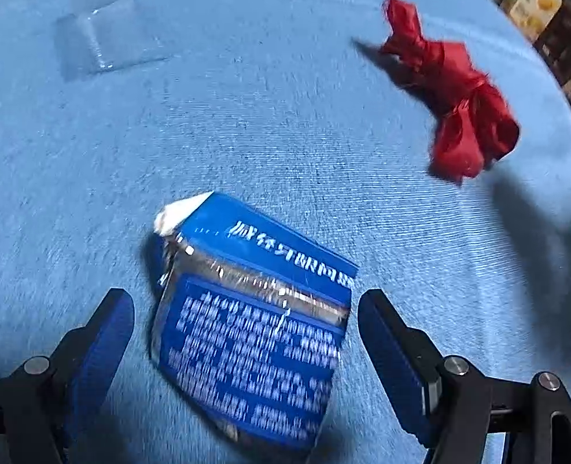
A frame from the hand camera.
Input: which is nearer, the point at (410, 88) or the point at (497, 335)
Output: The point at (497, 335).
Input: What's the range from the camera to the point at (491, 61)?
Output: 256 millimeters.
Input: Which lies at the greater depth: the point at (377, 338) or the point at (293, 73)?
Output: The point at (293, 73).
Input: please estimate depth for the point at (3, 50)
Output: 148 millimeters.
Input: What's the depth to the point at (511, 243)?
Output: 177 millimeters.
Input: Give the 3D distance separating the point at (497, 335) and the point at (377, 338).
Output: 100 millimeters.
